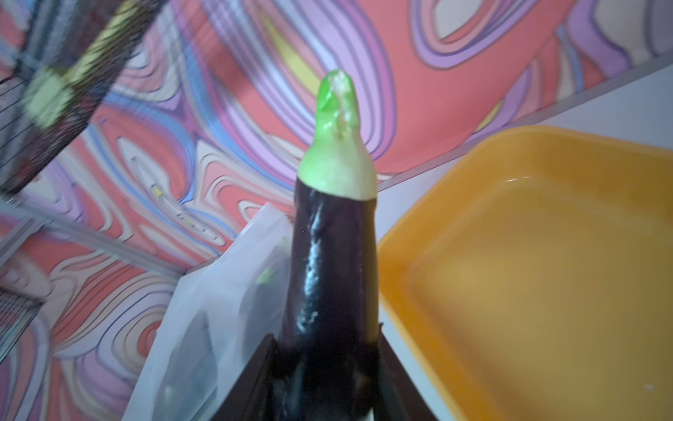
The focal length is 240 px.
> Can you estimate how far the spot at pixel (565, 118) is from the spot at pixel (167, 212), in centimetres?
approx 77.7 cm
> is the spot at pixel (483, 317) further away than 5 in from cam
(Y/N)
Y
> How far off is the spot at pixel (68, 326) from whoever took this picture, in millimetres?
Somewhere near 592 mm.
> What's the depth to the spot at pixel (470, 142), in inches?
About 15.6 in from the camera.
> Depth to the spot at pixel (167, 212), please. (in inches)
Its depth is about 23.3 in.
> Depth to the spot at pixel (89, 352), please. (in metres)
Roughly 0.605 m.
